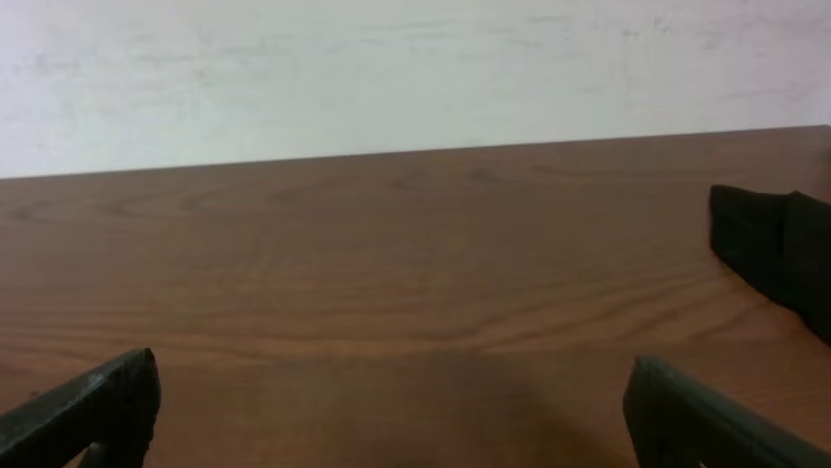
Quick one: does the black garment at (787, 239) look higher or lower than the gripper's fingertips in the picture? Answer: Higher
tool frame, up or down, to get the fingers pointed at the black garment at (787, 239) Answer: Down
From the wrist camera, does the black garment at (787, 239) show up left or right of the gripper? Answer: Right
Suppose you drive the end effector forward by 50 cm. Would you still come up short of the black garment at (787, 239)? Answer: Nope
